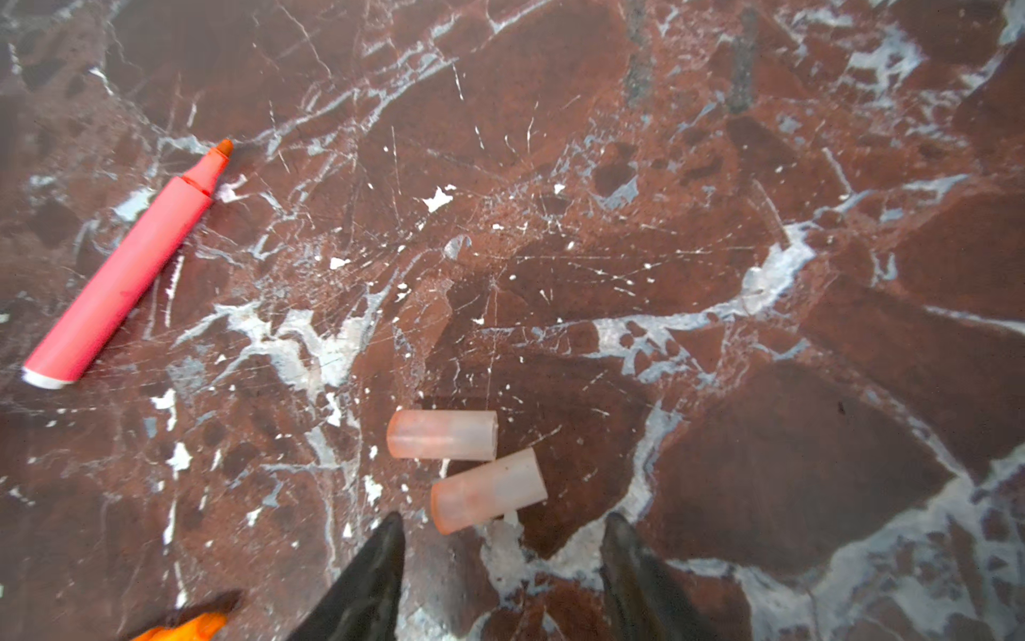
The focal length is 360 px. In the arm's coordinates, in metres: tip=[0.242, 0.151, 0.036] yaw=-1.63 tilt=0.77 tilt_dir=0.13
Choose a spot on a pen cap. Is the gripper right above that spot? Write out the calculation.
Pen cap: at (457, 435)
Where the gripper would land: (509, 509)
Gap right in the picture ≈ -0.015 m
Gap up in the picture ≈ 0.022 m
Picture right, in the arm's axes = (cos(yaw), sin(yaw)) = (cos(-1.63), sin(-1.63)) = (-0.059, -0.998)
Picture up, in the arm's axes = (-sin(yaw), cos(yaw)) = (0.998, -0.059)
Move = gap right × picture right + gap up × picture up = -0.015 × (-0.059, -0.998) + 0.022 × (0.998, -0.059) = (0.023, 0.014) m
New position = tip + move = (0.242, 0.151) + (0.023, 0.014) = (0.265, 0.165) m
Length of the move = √(0.023² + 0.014²) = 0.027 m
Lined up (within 0.02 m)? 0.027 ≥ 0.02, so no
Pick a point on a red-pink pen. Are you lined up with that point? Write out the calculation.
Red-pink pen: at (76, 339)
Where the gripper would land: (509, 509)
Gap right in the picture ≈ -0.181 m
Gap up in the picture ≈ 0.059 m
Picture right, in the arm's axes = (cos(yaw), sin(yaw)) = (cos(-1.63), sin(-1.63)) = (-0.059, -0.998)
Picture up, in the arm's axes = (-sin(yaw), cos(yaw)) = (0.998, -0.059)
Move = gap right × picture right + gap up × picture up = -0.181 × (-0.059, -0.998) + 0.059 × (0.998, -0.059) = (0.070, 0.177) m
New position = tip + move = (0.242, 0.151) + (0.070, 0.177) = (0.312, 0.328) m
Length of the move = √(0.070² + 0.177²) = 0.190 m
Lined up (within 0.02 m)? 0.190 ≥ 0.02, so no
